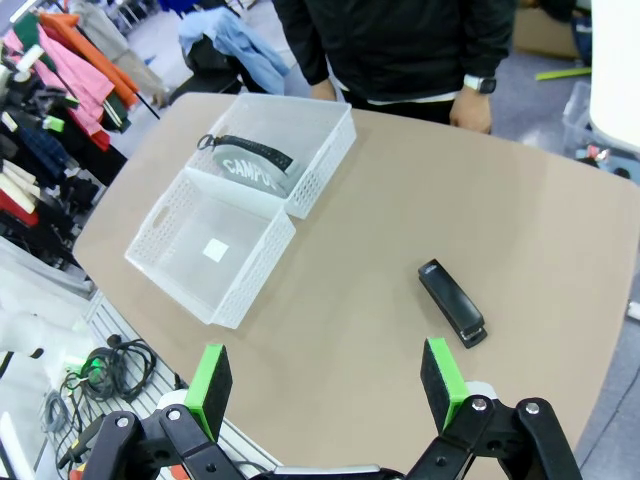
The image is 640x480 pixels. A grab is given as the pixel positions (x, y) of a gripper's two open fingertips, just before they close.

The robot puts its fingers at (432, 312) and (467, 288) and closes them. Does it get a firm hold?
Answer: Yes

